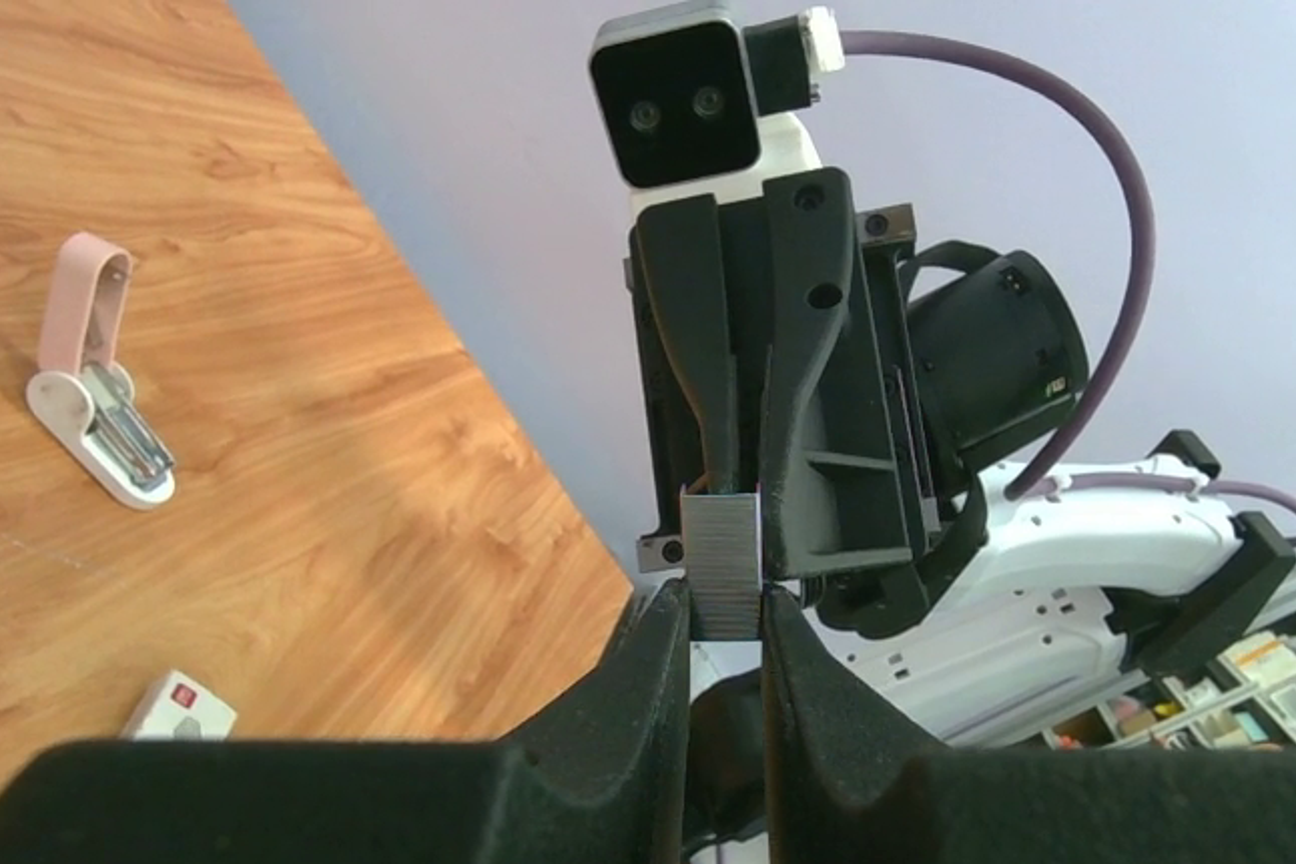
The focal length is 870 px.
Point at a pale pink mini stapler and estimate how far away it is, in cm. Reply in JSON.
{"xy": [79, 385], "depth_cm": 34.3}
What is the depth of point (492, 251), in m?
0.77
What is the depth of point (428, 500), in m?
0.57
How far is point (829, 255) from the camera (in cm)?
20.7
